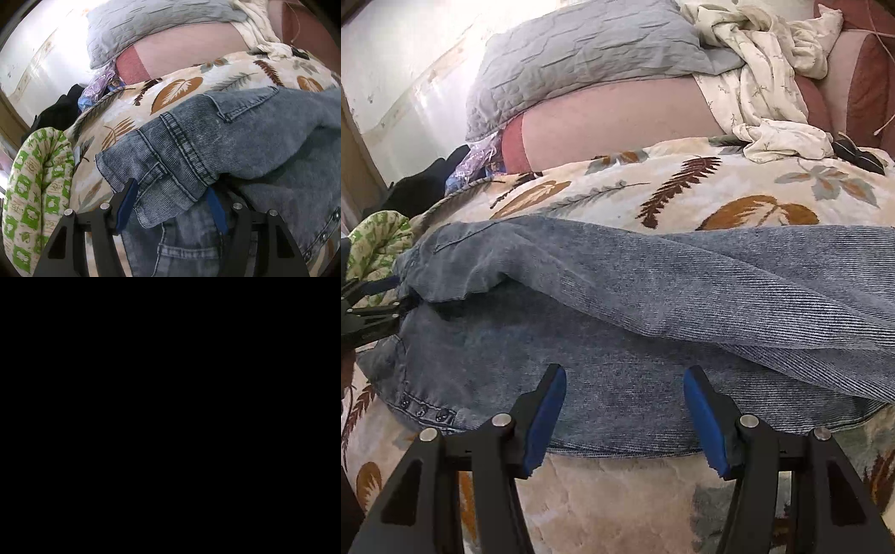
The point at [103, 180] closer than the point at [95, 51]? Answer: yep
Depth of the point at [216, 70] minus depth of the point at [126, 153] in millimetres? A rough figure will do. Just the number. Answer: 201
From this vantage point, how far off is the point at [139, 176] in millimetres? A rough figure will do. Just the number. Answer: 119
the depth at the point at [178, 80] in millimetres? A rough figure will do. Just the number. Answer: 357
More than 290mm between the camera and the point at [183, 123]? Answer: nope
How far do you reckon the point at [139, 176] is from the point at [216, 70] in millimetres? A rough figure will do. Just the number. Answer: 371
